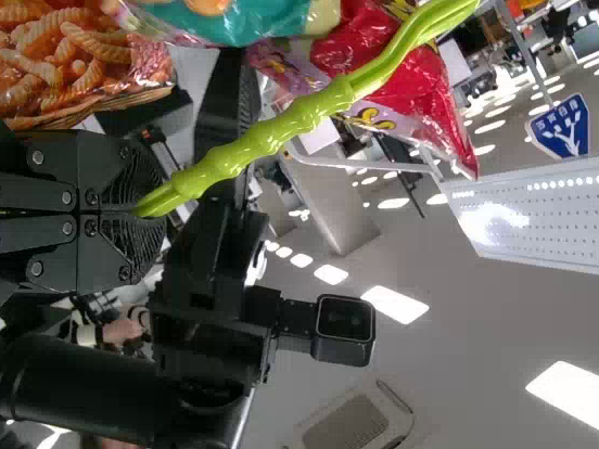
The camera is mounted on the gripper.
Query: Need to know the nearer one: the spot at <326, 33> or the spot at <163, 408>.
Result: the spot at <326, 33>
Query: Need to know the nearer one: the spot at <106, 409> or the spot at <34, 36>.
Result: the spot at <34, 36>
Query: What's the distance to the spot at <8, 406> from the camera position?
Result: ~30.8 cm
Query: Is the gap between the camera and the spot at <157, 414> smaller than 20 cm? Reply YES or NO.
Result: NO
